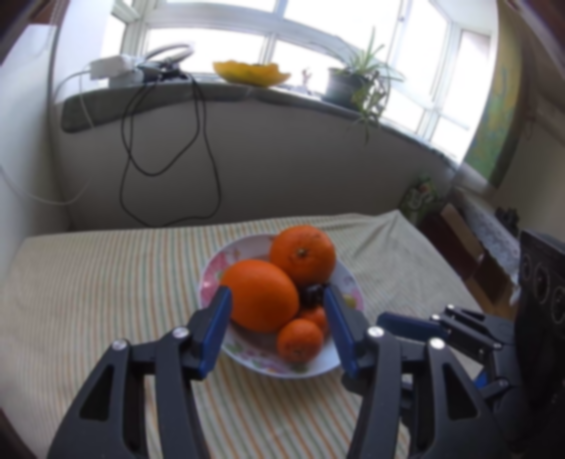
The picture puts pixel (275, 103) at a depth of 0.410 m.
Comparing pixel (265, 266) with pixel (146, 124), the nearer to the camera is pixel (265, 266).
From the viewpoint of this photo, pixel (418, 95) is 1.289 m away.
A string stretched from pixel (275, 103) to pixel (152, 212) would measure 0.381 m.
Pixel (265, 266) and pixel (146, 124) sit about 0.377 m from each other.
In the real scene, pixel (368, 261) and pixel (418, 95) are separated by 1.899 m, point to point.
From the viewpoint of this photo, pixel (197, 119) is 0.350 m away.
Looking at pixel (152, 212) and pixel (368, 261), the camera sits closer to pixel (368, 261).
